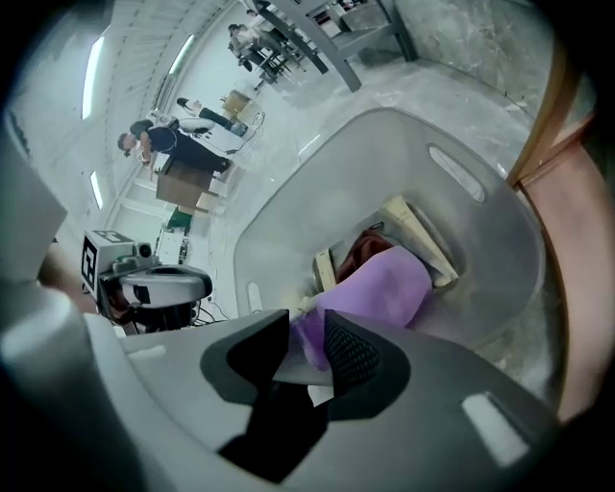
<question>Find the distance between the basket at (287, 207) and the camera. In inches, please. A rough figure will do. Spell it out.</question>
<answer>Ten inches.</answer>
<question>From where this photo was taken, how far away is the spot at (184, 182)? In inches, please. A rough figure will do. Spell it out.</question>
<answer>Fifty-two inches.</answer>
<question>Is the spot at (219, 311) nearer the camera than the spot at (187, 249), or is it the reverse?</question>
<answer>The spot at (219, 311).</answer>
